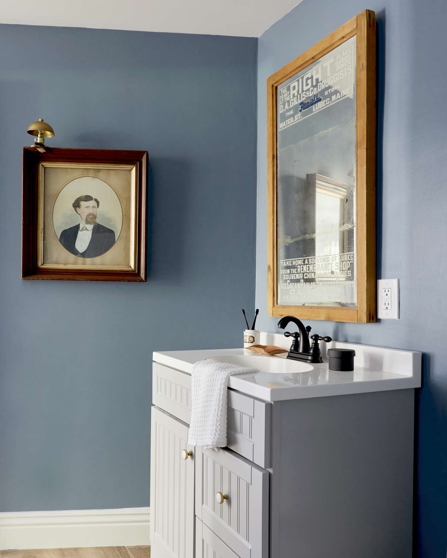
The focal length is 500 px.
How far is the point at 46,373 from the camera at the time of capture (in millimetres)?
2242

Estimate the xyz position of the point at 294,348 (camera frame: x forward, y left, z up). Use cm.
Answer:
(172, -25, -24)

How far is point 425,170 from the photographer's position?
1.38 metres

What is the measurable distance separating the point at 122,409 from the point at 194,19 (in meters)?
1.81

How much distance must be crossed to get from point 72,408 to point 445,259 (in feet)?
5.62

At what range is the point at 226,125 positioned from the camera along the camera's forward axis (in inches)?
94.1

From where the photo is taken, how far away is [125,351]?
7.57ft

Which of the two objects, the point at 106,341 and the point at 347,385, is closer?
the point at 347,385

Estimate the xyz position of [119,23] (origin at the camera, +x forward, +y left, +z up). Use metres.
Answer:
(2.26, 0.47, 1.17)

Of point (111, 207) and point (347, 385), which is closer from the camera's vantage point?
point (347, 385)

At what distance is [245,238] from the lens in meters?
2.41

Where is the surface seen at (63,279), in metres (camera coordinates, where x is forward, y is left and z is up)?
(2.22, 0.72, 0.00)

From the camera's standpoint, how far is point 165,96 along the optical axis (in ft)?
7.70

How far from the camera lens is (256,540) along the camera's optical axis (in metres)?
1.17

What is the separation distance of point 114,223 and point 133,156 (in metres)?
0.32

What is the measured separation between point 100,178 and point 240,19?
0.95 m

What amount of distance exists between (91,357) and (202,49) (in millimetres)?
1550

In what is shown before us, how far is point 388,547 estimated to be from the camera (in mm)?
1294

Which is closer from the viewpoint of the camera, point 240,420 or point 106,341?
point 240,420

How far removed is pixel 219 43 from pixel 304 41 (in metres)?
0.54

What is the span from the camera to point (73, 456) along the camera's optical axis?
88.3 inches
